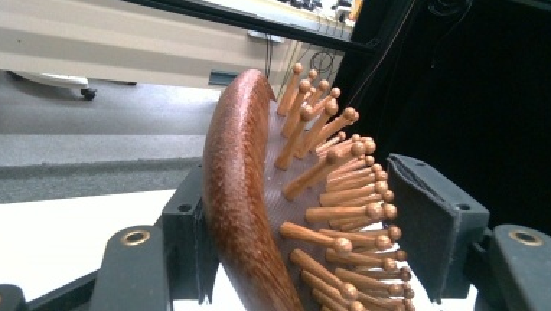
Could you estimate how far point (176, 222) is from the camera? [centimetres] 7.6
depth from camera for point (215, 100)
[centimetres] 208.3
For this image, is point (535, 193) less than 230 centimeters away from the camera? Yep.
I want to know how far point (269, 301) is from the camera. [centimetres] 6.3
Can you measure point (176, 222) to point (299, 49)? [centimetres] 149.6
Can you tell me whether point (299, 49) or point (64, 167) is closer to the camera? point (64, 167)
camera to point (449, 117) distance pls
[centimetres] 128.0
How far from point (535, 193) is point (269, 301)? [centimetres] 130.4
